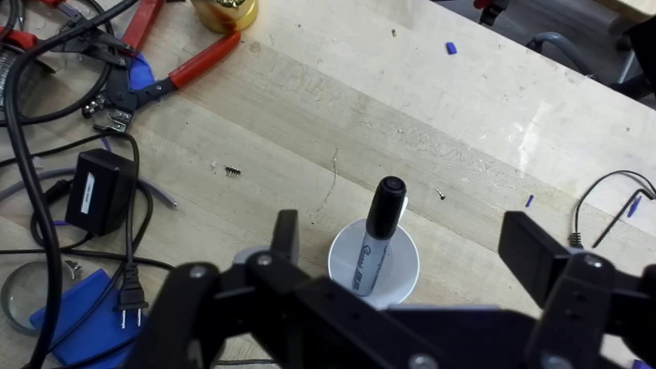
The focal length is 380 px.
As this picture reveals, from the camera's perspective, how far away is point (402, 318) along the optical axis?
0.090 meters

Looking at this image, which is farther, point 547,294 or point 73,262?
point 73,262

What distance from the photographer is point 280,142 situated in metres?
0.389

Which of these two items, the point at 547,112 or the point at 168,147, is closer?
the point at 168,147

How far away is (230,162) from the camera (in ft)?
1.256

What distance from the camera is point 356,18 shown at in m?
0.416

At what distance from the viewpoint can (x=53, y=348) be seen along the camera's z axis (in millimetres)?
331

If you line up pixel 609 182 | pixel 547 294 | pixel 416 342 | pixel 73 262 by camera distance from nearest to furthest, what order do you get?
pixel 416 342 → pixel 547 294 → pixel 73 262 → pixel 609 182

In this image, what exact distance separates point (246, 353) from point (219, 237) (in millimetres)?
114

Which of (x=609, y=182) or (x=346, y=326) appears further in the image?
(x=609, y=182)

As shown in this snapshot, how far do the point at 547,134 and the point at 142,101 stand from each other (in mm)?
427

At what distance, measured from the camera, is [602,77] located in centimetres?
144.4

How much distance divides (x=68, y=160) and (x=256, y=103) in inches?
7.57

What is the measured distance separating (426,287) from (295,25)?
0.309 m

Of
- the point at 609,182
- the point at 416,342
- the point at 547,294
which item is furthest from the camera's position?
the point at 609,182

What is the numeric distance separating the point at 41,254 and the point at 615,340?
1.892 ft

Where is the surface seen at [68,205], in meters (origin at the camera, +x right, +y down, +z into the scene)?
(-0.231, 0.018, 0.333)

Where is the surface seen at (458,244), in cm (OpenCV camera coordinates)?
(13.1, 6.1, 38.4)

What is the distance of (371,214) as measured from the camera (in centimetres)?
27.5

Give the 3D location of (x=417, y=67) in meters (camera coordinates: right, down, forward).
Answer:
(0.096, -0.129, 0.411)

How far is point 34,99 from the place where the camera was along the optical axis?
37.6 centimetres

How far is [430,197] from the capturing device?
39.0cm

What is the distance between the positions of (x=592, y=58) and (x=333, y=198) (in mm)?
1560
